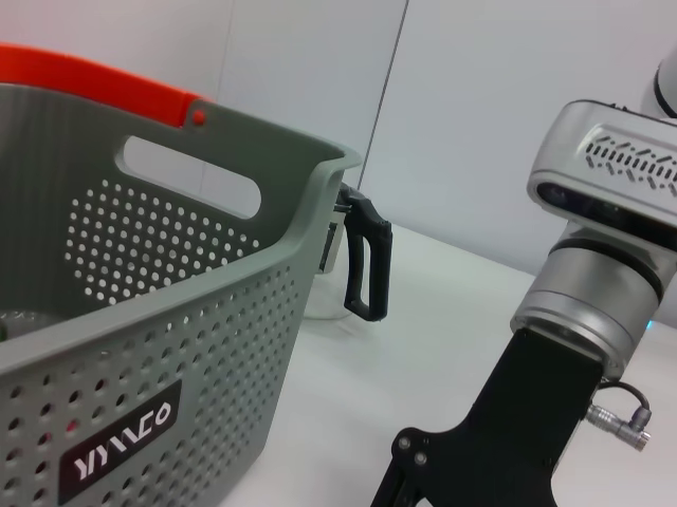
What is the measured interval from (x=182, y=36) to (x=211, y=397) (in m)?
0.40

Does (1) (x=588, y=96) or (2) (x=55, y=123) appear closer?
(2) (x=55, y=123)

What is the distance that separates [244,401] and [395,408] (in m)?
0.20

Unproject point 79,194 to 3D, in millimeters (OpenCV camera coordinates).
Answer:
(-171, -43, 441)

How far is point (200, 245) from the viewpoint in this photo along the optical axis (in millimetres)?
418

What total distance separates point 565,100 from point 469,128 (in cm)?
12.9

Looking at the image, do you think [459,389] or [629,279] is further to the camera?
[459,389]

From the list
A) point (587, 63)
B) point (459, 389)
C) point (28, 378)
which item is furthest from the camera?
point (587, 63)

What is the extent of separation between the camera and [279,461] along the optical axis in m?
0.40

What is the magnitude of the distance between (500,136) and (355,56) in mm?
229

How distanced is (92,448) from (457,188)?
31.17 inches

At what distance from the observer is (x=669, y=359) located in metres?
0.72

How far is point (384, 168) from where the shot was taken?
3.206 ft

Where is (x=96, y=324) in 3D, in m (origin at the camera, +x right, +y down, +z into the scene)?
(-0.067, 0.019, 0.184)

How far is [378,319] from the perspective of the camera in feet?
1.89

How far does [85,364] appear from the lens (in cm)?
19.2

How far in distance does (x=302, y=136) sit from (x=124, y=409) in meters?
0.20

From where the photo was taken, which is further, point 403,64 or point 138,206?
point 403,64

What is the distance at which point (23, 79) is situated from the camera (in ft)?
1.36

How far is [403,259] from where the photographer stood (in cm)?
82.8

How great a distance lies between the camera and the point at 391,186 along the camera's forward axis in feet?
3.21

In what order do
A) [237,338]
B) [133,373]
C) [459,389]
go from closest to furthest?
[133,373] → [237,338] → [459,389]

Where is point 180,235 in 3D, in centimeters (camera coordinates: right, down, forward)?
(-9.9, -1.5, 42.2)
